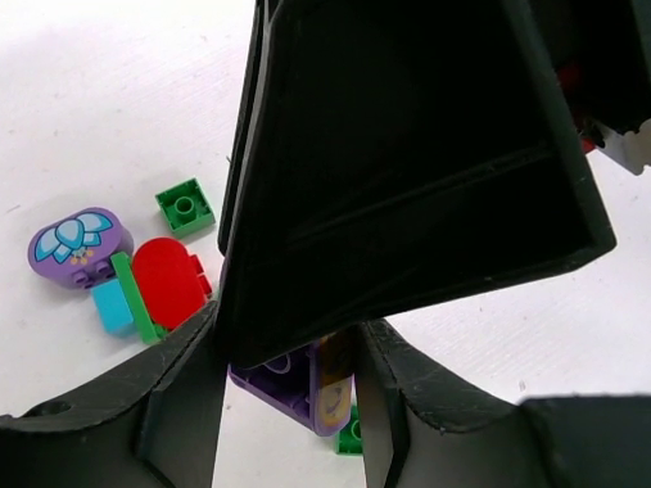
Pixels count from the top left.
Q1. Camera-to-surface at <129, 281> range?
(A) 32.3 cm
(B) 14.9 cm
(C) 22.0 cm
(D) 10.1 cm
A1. A

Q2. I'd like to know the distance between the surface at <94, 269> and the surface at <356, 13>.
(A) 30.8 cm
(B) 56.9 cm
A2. A

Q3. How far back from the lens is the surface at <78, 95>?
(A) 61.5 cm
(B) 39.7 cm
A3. B

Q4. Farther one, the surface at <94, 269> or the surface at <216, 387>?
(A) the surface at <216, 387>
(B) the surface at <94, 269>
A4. B

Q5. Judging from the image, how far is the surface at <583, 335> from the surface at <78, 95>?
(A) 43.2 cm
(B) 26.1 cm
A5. A

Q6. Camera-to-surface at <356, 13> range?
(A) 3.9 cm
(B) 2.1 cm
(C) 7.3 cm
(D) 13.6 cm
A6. C

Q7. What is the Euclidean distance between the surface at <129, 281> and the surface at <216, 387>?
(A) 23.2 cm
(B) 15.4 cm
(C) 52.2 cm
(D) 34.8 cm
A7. A

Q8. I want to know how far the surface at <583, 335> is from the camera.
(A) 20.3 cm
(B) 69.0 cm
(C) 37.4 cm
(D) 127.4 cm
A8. C

